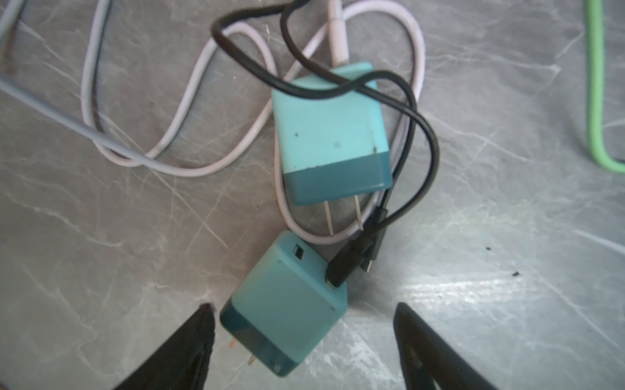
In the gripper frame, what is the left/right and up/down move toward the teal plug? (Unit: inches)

Left 0.3 in; up 0.2 in

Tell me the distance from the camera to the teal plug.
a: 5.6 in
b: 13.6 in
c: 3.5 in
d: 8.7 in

c

